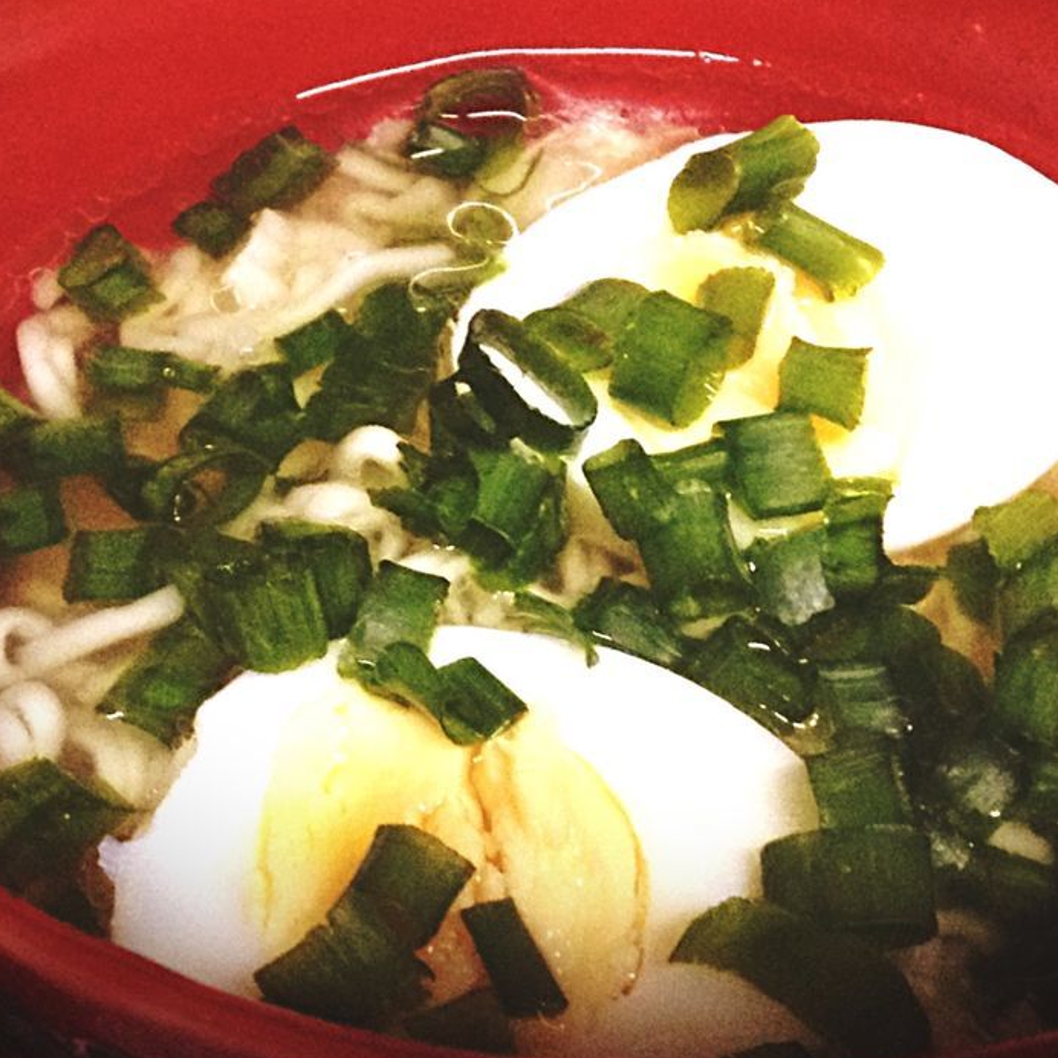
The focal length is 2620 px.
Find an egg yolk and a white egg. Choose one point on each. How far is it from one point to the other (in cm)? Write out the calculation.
Egg yolk: pixel (474, 815), depth ≈ 19.5 cm
White egg: pixel (512, 801), depth ≈ 19.5 cm
Gap in the image plane ≈ 0.3 cm
Depth gap = 19.5 − 19.5 = 0.0 cm
Total distance = √(gap in the image plane² + depth gap²) = √(0.3² + 0.0²) = 0.3 cm
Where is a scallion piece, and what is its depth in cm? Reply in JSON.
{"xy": [812, 976], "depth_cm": 18.3}
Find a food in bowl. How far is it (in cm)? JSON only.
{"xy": [624, 595], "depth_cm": 20.7}
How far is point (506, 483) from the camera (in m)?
0.211
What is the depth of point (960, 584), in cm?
21.5
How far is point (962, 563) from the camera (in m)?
0.216
